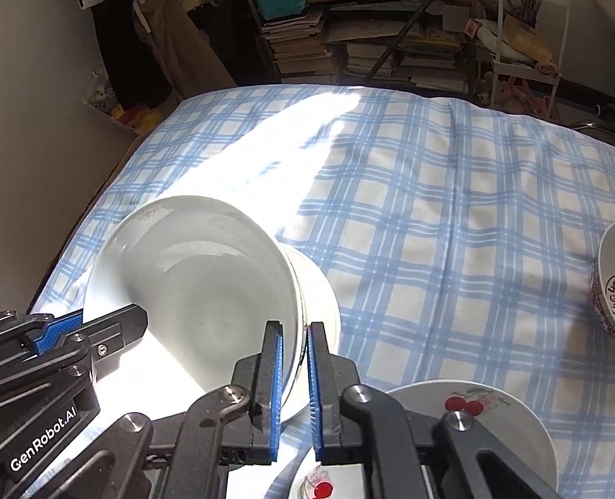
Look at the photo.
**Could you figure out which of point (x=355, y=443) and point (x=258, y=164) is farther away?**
Point (x=258, y=164).

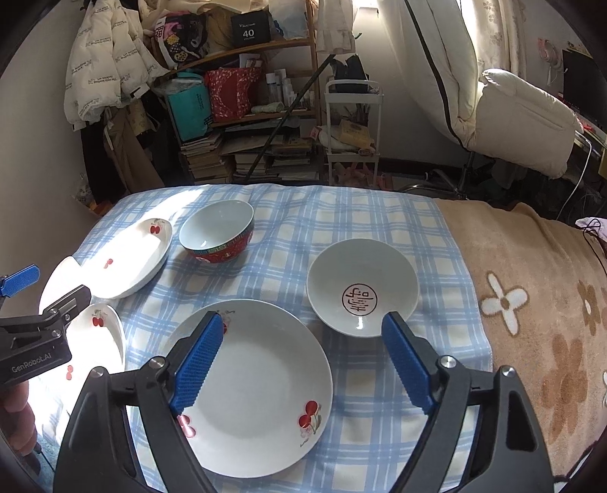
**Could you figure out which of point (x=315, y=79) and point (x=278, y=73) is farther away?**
Point (x=278, y=73).

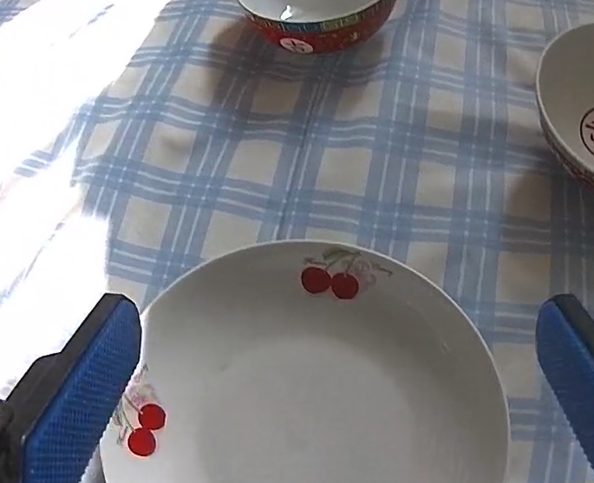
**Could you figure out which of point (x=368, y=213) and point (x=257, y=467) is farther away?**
Point (x=368, y=213).

